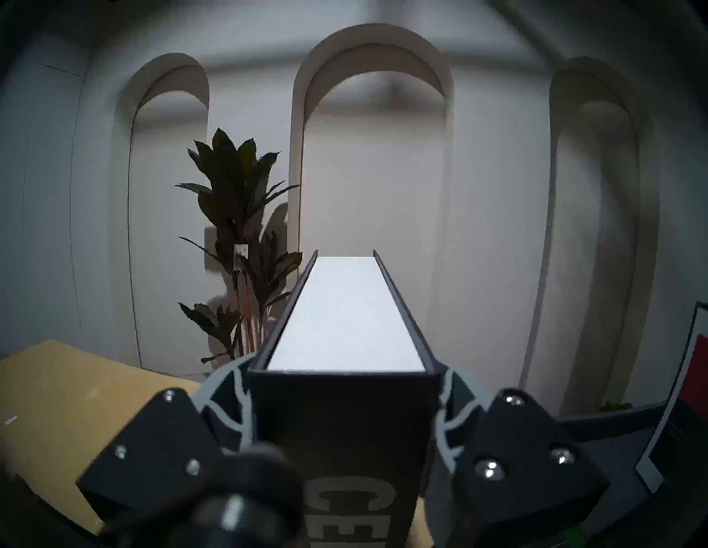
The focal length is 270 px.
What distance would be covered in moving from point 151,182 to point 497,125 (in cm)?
210.9

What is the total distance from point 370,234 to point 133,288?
1.770 meters

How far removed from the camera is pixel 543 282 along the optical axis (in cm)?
143.1

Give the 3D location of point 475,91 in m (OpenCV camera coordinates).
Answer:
(0.612, -0.876, 1.168)

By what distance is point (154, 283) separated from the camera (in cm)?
176.6

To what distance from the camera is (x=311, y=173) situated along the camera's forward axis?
152.3 cm

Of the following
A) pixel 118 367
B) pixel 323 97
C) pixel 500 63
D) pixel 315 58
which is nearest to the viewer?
pixel 118 367

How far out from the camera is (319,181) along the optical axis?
152.3 cm

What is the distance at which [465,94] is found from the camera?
117.8 cm

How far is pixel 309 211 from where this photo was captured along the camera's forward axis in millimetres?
1559

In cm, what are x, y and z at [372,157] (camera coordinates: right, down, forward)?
(13.2, -64.0, 146.3)

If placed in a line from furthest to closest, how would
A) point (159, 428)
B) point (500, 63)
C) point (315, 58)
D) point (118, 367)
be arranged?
point (315, 58)
point (500, 63)
point (118, 367)
point (159, 428)

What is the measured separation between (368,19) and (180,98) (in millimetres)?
1270

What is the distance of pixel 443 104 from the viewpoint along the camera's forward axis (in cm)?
136.6

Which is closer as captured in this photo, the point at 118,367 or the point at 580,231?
the point at 118,367

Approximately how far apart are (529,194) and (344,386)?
4.880 feet

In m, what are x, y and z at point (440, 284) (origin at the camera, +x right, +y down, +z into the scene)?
(0.467, 0.061, 1.341)

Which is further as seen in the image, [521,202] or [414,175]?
[414,175]

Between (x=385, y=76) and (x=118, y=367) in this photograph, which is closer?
(x=118, y=367)

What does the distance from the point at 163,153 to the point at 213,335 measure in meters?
1.284

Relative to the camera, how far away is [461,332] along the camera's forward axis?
1346 mm

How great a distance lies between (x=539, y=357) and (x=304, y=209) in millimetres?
1672

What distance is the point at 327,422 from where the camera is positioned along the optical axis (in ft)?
0.255
